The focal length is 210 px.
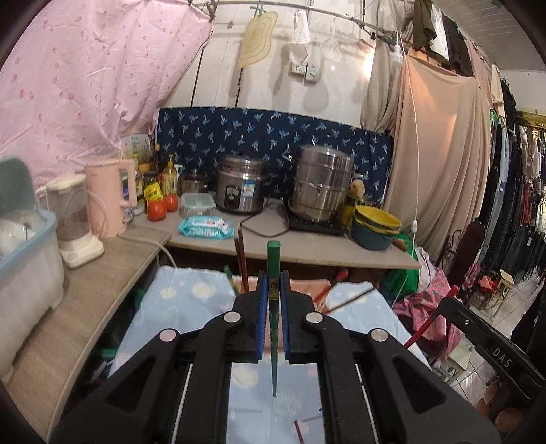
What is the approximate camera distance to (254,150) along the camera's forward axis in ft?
3.724

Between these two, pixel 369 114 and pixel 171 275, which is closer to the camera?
pixel 171 275

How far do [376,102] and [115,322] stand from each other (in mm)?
1575

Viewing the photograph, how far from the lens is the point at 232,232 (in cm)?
76.3

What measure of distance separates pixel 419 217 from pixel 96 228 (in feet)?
5.556

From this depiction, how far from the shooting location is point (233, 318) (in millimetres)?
72

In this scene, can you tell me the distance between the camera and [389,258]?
0.814 meters

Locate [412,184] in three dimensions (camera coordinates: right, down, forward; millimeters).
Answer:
(846, -227, 1064)

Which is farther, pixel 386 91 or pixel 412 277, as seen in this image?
pixel 386 91

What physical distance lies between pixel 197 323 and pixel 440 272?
1275mm

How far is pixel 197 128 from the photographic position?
107.1cm

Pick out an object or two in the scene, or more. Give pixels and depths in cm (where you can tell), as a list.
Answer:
- blender (73,218)
- pink kettle (109,197): 49.9 cm
- green chopstick (273,259)
- wooden counter (85,307)
- plastic bin (27,273)

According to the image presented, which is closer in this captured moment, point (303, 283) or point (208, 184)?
point (303, 283)

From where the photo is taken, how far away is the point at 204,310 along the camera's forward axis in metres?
0.436

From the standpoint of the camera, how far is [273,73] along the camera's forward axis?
105.6 cm

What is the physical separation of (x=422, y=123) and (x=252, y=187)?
1.084 m

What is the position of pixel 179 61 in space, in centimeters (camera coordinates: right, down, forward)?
(-54.1, -91.9, 85.6)

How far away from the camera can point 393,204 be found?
1.147 meters
